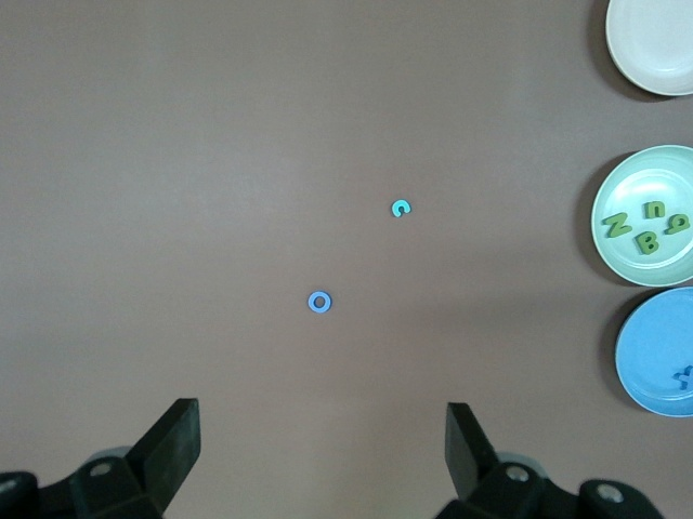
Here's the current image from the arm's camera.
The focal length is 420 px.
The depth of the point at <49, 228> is 0.629 m.
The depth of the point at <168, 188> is 0.619 m.
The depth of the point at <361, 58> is 0.592 m.
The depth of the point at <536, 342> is 0.635 m.
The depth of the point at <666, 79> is 0.582 m.
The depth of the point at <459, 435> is 0.130 m.
